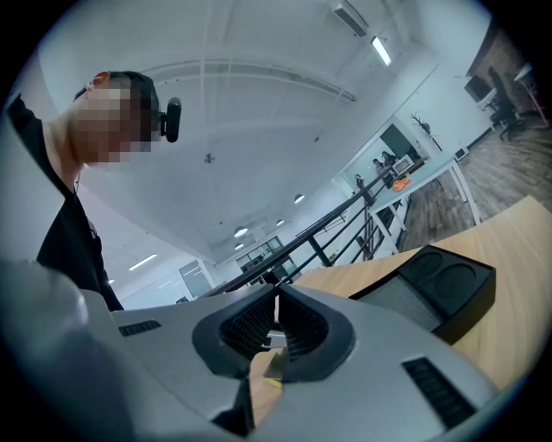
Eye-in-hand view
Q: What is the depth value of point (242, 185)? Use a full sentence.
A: In this image, the depth of point (242, 185) is roughly 169.9 inches.
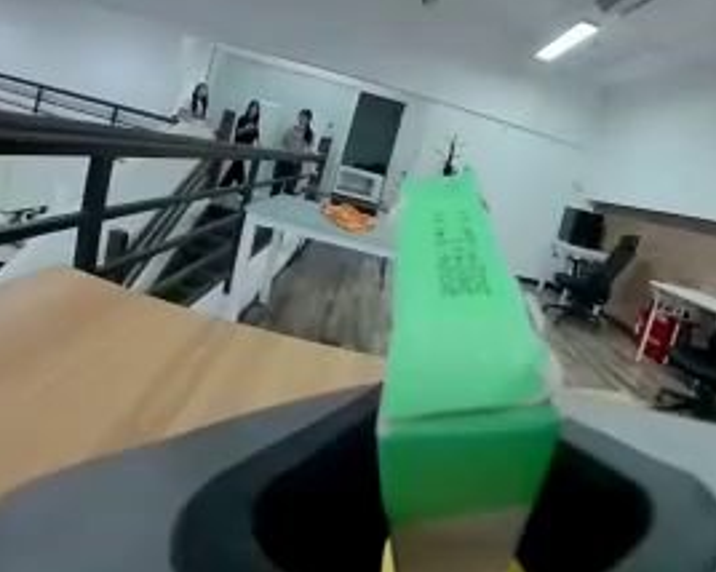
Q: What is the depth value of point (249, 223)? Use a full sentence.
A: In this image, the depth of point (249, 223) is roughly 74.6 inches.
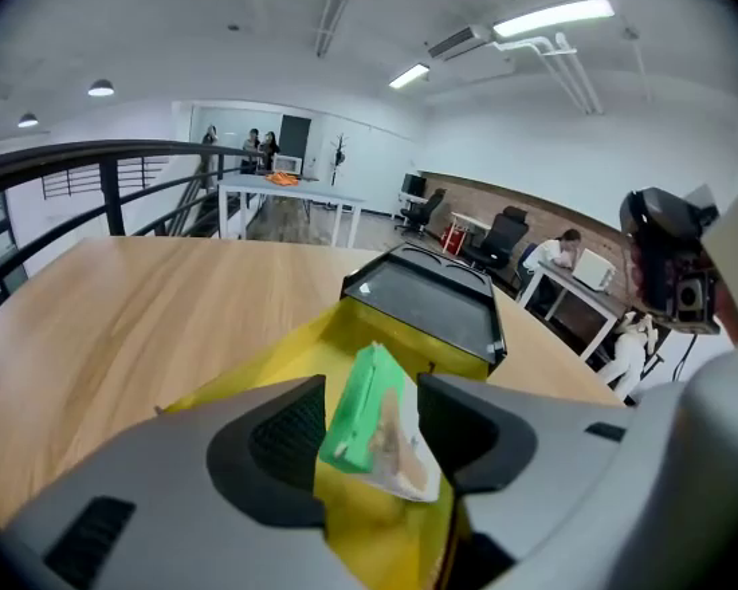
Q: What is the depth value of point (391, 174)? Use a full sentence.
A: In this image, the depth of point (391, 174) is roughly 177.9 inches.
